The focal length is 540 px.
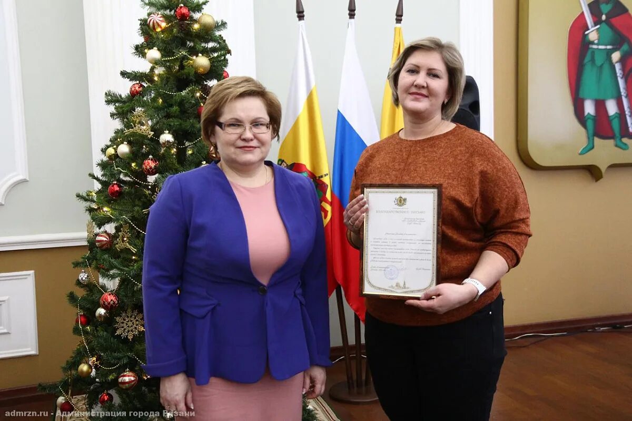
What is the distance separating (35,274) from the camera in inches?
116

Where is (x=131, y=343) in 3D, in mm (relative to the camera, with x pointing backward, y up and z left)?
(-2160, -533, 737)

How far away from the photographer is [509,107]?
3.80 meters

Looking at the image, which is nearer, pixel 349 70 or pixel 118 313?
pixel 118 313

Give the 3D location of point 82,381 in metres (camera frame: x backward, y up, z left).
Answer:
(-2.19, -0.69, 0.94)

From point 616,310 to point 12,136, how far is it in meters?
4.32

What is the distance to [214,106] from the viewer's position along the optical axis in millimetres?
1359

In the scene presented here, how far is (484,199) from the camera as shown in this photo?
1358 millimetres

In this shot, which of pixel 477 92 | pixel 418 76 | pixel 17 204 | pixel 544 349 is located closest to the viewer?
pixel 418 76

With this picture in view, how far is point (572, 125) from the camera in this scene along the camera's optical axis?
3867mm

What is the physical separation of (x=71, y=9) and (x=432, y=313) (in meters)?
2.61

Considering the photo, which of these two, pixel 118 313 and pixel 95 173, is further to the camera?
pixel 95 173

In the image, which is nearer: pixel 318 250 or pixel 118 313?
pixel 318 250

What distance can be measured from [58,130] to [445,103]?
2301mm

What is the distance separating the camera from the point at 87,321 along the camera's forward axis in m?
2.22

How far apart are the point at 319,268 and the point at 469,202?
17.9 inches

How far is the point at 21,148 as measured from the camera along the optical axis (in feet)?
9.50

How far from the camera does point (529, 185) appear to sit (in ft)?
12.8

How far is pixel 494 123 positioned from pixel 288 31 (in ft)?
5.13

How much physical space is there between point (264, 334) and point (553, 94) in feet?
10.7

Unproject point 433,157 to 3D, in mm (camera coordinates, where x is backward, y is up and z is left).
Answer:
(-1391, 136, -302)

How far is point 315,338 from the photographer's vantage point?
152cm

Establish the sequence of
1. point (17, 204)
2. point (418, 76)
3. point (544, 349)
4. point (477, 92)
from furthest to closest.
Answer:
point (544, 349)
point (17, 204)
point (477, 92)
point (418, 76)
